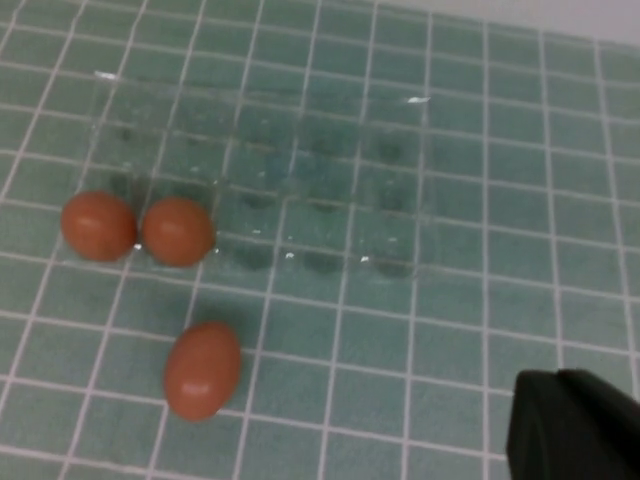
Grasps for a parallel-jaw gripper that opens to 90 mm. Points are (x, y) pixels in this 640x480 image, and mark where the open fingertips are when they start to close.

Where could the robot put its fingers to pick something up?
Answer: [[180, 293], [182, 193]]

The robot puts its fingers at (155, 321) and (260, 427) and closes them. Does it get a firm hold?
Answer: Yes

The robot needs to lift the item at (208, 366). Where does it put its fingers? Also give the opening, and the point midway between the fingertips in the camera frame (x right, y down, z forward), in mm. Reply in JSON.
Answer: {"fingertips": [[150, 376], [259, 374]], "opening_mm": 63, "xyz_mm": [-66, 71, 355]}

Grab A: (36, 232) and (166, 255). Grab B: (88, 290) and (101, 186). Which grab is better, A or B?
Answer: B

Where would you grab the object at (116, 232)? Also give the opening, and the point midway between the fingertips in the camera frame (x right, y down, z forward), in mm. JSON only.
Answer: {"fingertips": [[87, 294], [122, 183]], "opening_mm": 77, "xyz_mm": [-130, -10, 375]}

